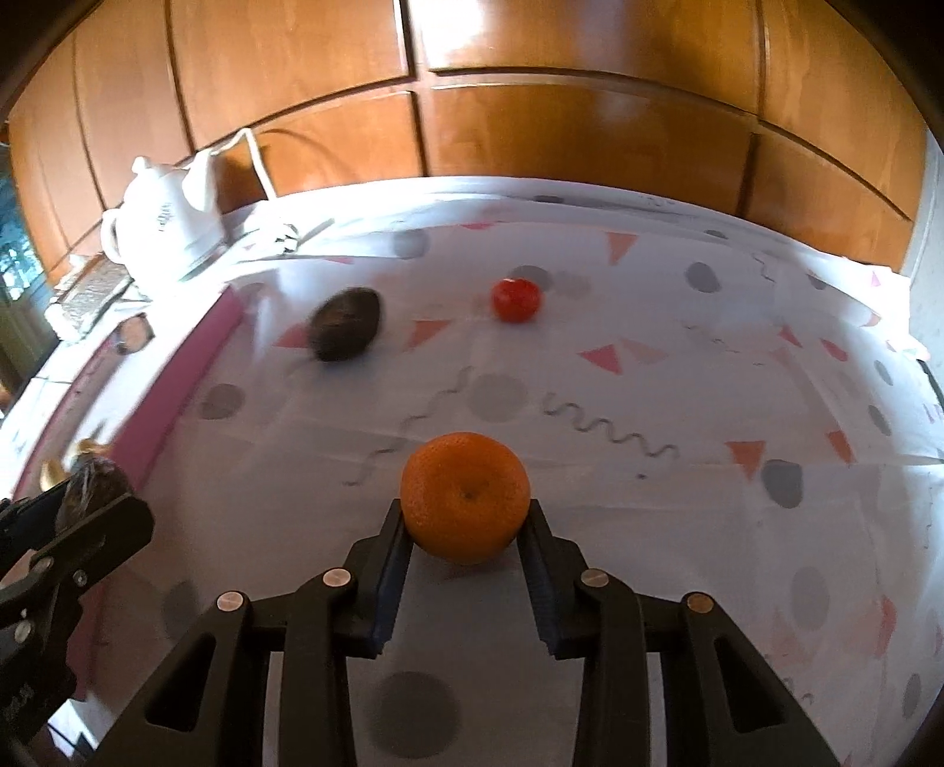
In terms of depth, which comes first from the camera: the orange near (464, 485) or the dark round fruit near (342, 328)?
The orange
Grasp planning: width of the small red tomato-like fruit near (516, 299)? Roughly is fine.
Roughly 3cm
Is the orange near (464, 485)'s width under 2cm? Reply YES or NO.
NO
